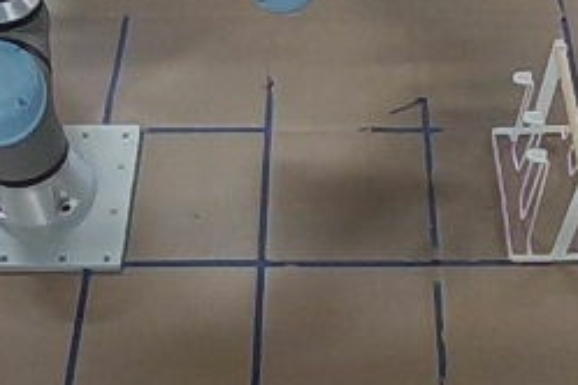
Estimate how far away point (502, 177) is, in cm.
124.7
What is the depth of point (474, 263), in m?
1.18
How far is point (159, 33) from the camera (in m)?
1.40
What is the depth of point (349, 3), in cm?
143.8
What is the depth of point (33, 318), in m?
1.15
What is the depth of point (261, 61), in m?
1.37
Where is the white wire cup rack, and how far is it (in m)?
(548, 216), 1.202 m
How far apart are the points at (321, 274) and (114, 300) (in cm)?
28.1
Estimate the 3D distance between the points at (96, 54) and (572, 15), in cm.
78.0
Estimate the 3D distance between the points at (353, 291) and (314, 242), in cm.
9.6
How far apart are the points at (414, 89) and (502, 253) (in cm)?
32.8
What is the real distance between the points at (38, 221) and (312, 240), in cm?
37.8
